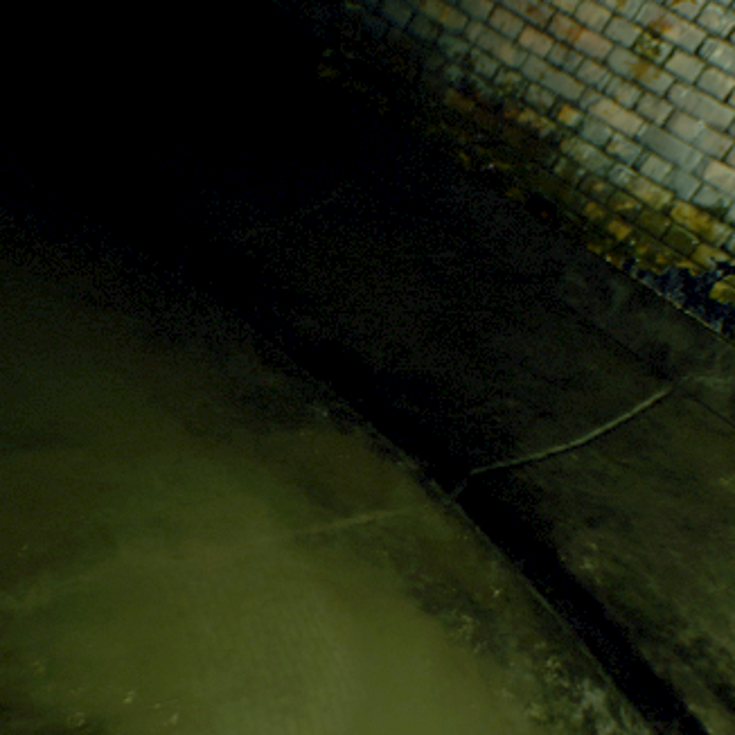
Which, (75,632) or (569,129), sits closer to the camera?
(75,632)

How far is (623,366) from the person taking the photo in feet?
10.4

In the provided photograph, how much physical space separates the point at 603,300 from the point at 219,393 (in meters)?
2.06

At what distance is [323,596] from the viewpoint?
1.47 metres

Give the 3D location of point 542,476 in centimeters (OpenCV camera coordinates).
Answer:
(55, 37, 238)

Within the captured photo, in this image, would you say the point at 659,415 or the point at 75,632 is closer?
the point at 75,632

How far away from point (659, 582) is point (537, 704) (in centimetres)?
76

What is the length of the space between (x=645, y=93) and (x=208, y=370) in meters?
2.40

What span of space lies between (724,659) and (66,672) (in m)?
1.72

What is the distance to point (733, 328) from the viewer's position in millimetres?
3254

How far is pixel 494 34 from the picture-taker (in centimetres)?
353

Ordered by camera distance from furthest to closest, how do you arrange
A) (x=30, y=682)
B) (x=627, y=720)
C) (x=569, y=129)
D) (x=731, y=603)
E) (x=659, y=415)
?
1. (x=569, y=129)
2. (x=659, y=415)
3. (x=731, y=603)
4. (x=627, y=720)
5. (x=30, y=682)

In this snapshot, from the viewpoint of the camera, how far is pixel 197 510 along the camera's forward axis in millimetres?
1473

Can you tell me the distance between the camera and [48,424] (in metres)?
1.44

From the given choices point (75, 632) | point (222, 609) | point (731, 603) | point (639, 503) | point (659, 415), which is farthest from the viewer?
point (659, 415)

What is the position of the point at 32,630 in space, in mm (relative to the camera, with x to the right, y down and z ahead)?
(-508, 400, 1004)

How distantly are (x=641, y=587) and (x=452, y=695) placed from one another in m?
0.87

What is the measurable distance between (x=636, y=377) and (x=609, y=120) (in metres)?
1.16

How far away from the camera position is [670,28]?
3321 mm

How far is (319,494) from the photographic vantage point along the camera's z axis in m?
1.81

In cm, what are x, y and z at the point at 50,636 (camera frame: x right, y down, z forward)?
(-48, 41, 101)

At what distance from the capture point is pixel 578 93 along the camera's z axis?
3474 mm

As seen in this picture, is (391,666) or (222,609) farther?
(391,666)
